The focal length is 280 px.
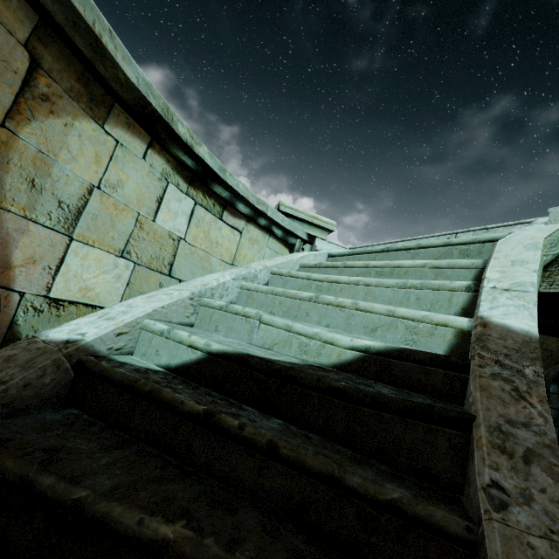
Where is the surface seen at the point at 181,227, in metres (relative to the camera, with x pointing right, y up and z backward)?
(-0.96, 0.51, -2.73)

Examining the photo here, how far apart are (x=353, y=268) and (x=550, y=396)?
450 centimetres

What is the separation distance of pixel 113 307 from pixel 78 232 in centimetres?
56

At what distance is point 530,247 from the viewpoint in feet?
6.22

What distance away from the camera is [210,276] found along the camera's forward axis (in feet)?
9.11

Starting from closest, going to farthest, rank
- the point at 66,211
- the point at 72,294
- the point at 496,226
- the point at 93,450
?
the point at 93,450, the point at 66,211, the point at 72,294, the point at 496,226

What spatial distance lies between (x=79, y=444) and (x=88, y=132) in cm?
186

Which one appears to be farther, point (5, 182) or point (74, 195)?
point (74, 195)

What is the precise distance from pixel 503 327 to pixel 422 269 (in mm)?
1007

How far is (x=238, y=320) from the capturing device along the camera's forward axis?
2.22 metres

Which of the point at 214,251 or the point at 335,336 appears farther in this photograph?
the point at 214,251

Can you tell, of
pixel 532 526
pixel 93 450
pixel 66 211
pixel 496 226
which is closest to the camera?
pixel 532 526

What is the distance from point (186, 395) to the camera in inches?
56.8

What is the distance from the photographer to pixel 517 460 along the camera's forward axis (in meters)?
1.02

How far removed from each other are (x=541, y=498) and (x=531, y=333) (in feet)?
2.54

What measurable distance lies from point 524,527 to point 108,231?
2655 mm

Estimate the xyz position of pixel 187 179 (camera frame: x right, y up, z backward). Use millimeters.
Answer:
(-898, 974, -2723)

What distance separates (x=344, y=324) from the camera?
6.94 feet

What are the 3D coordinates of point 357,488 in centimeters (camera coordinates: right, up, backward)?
(30, -79, -106)

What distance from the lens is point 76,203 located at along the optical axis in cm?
187

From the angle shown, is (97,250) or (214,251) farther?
(214,251)

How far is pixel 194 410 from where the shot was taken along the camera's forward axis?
1324 millimetres

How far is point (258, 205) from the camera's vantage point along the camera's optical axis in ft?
11.2
